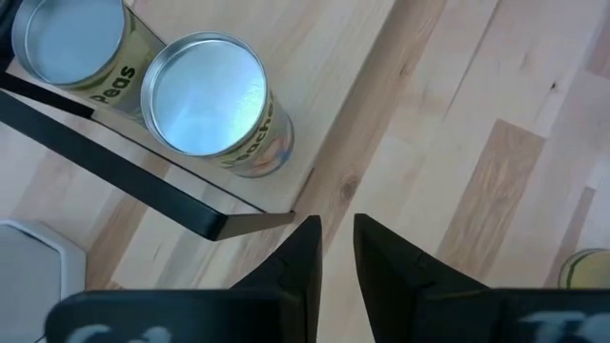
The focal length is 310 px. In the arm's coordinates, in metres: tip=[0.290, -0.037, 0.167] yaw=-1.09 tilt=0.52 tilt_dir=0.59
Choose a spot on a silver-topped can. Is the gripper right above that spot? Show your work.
Silver-topped can: at (86, 47)
Where the gripper would land: (332, 228)
Error right in the image ~ -0.137 m
Error up in the image ~ 0.100 m
Image right, in the arm's axes = (cos(yaw), sin(yaw)) = (cos(-1.09), sin(-1.09)) = (0.462, -0.887)
Image up, in the arm's axes = (-sin(yaw), cos(yaw)) = (0.887, 0.462)
Move = error right * image right + error up * image up = -0.137 * (0.462, -0.887) + 0.100 * (0.887, 0.462) = (0.025, 0.168) m
New position = tip + move = (0.290, -0.037) + (0.025, 0.168) = (0.315, 0.131) m
Distance to move = sqrt(0.025**2 + 0.168**2) = 0.170 m
Lined up (within 0.02 m)? 0.170 >= 0.02, so no
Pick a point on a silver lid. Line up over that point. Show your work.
Silver lid: at (204, 89)
Where the gripper would land: (332, 228)
Error right in the image ~ -0.067 m
Error up in the image ~ 0.072 m
Image right, in the arm's axes = (cos(yaw), sin(yaw)) = (cos(-1.09), sin(-1.09)) = (0.462, -0.887)
Image up, in the arm's axes = (-sin(yaw), cos(yaw)) = (0.887, 0.462)
Move = error right * image right + error up * image up = -0.067 * (0.462, -0.887) + 0.072 * (0.887, 0.462) = (0.033, 0.093) m
New position = tip + move = (0.290, -0.037) + (0.033, 0.093) = (0.323, 0.056) m
Distance to move = sqrt(0.033**2 + 0.093**2) = 0.099 m
Lined up to begin with (within 0.02 m)? 0.099 >= 0.02, so no
